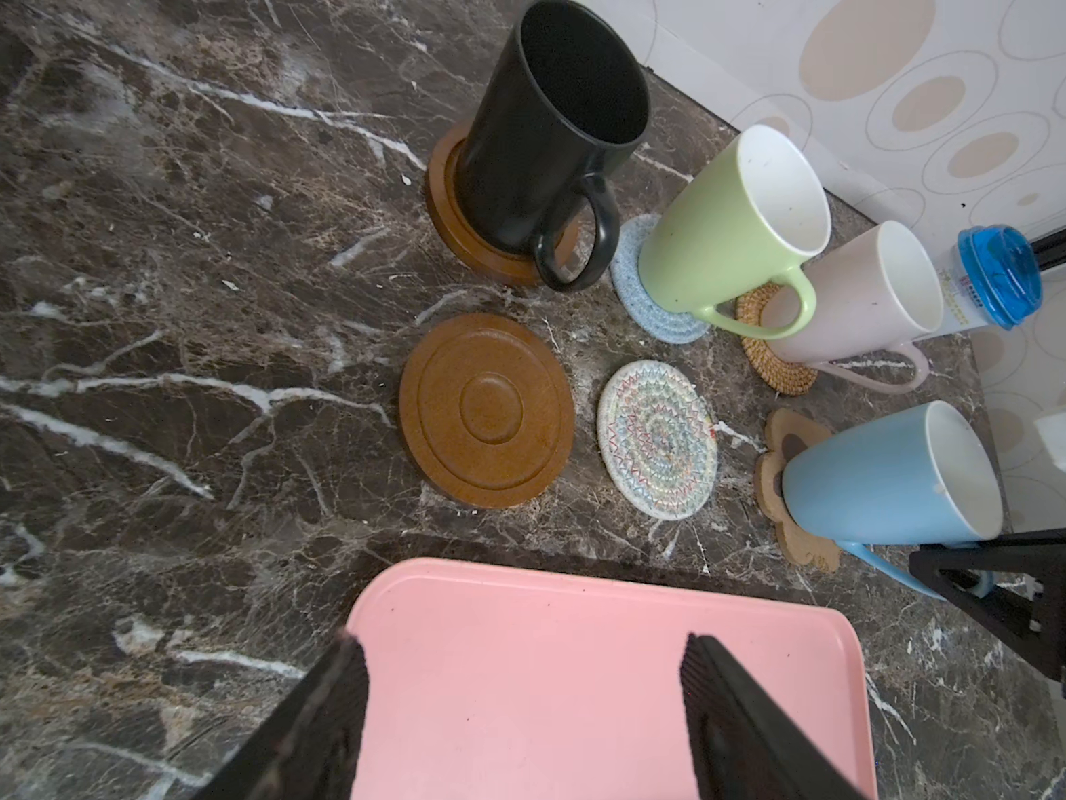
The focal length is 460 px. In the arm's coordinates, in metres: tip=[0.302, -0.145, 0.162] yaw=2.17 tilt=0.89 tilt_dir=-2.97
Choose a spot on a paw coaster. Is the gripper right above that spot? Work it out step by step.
Paw coaster: at (786, 452)
Spot straight below the gripper: (385, 610)
Error right in the image ~ 0.316 m
Error up in the image ~ 0.101 m
Image right, in the arm's axes = (cos(yaw), sin(yaw)) = (cos(2.17), sin(2.17)) = (-0.564, 0.826)
Image up, in the arm's axes = (-sin(yaw), cos(yaw)) = (-0.826, -0.564)
Move = error right * image right + error up * image up = 0.316 * (-0.564, 0.826) + 0.101 * (-0.826, -0.564) = (-0.262, 0.204) m
Target = tip + move = (0.302, -0.145) + (-0.262, 0.204) = (0.040, 0.059) m
Distance to move = sqrt((-0.262)**2 + 0.204**2) = 0.332 m
Lined up (within 0.02 m)? 0.332 >= 0.02, so no
